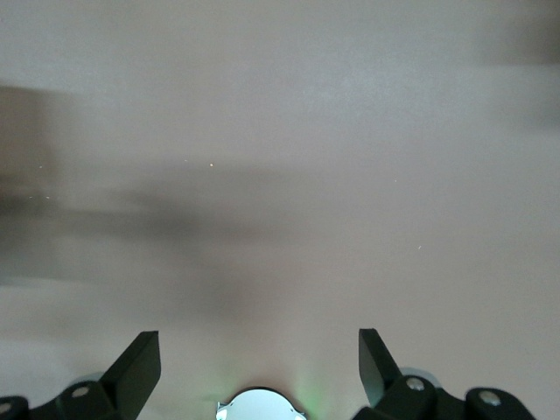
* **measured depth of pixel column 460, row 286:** 608 mm
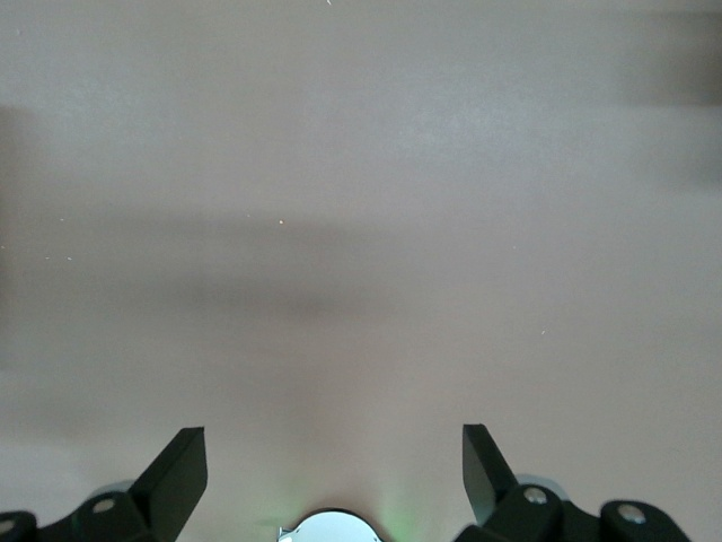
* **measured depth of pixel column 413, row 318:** 610 mm
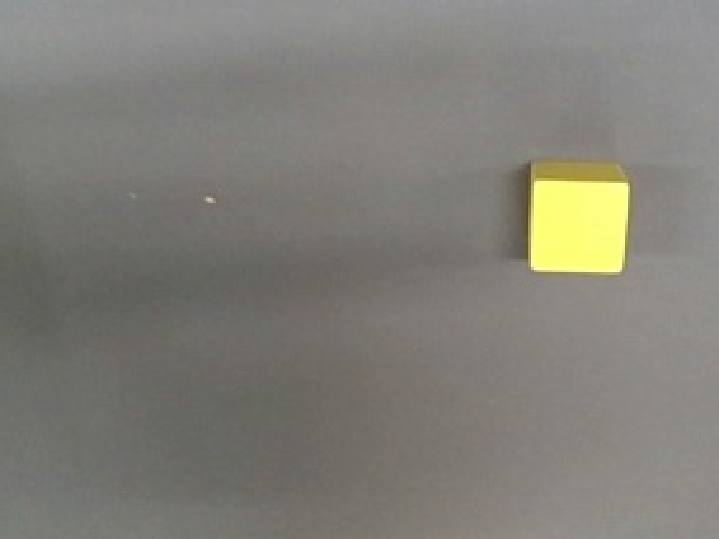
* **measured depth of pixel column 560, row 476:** 600 mm
